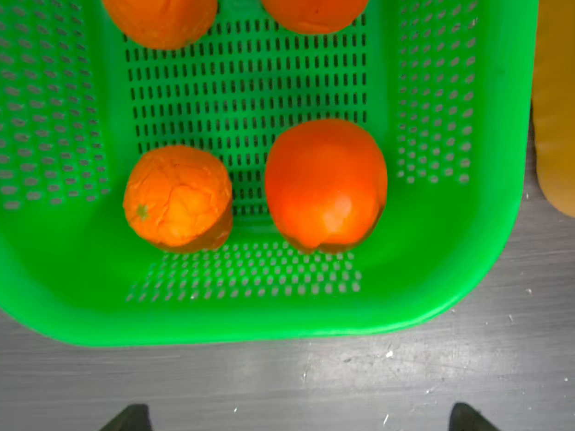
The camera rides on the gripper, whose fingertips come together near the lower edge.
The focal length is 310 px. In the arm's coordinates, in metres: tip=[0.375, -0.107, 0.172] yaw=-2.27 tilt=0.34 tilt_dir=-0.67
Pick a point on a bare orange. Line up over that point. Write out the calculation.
Bare orange: pixel (164, 13)
Spot straight below the gripper: (292, 343)
Offset right in the picture ≈ -0.069 m
Offset up in the picture ≈ 0.159 m
Picture right, in the arm's axes = (cos(yaw), sin(yaw)) = (cos(-2.27), sin(-2.27)) = (-0.644, -0.765)
Picture up, in the arm's axes = (-sin(yaw), cos(yaw)) = (0.765, -0.644)
Move = offset right × picture right + offset up × picture up = -0.069 × (-0.644, -0.765) + 0.159 × (0.765, -0.644) = (0.166, -0.050) m
Goal = tip + move = (0.375, -0.107) + (0.166, -0.050) = (0.541, -0.157) m
Distance to move = √(0.166² + (-0.050)²) = 0.173 m
Lined up to begin with (within 0.02 m)? 0.173 ≥ 0.02, so no
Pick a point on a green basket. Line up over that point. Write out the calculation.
Green basket: pixel (44, 102)
Spot straight below the gripper: (292, 343)
Offset right in the picture ≈ -0.144 m
Offset up in the picture ≈ 0.119 m
Picture right, in the arm's axes = (cos(yaw), sin(yaw)) = (cos(-2.27), sin(-2.27)) = (-0.644, -0.765)
Picture up, in the arm's axes = (-sin(yaw), cos(yaw)) = (0.765, -0.644)
Move = offset right × picture right + offset up × picture up = -0.144 × (-0.644, -0.765) + 0.119 × (0.765, -0.644) = (0.184, 0.034) m
Goal = tip + move = (0.375, -0.107) + (0.184, 0.034) = (0.559, -0.073) m
Distance to move = √(0.184² + 0.034²) = 0.187 m
Lined up to begin with (within 0.02 m)? 0.187 ≥ 0.02, so no
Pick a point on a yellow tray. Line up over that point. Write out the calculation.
Yellow tray: pixel (567, 82)
Spot straight below the gripper: (292, 343)
Offset right in the picture ≈ 0.155 m
Offset up in the picture ≈ 0.125 m
Picture right, in the arm's axes = (cos(yaw), sin(yaw)) = (cos(-2.27), sin(-2.27)) = (-0.644, -0.765)
Picture up, in the arm's axes = (-sin(yaw), cos(yaw)) = (0.765, -0.644)
Move = offset right × picture right + offset up × picture up = 0.155 × (-0.644, -0.765) + 0.125 × (0.765, -0.644) = (-0.004, -0.199) m
Goal = tip + move = (0.375, -0.107) + (-0.004, -0.199) = (0.371, -0.306) m
Distance to move = √((-0.004)² + (-0.199)²) = 0.199 m
Lined up to begin with (within 0.02 m)? 0.199 ≥ 0.02, so no
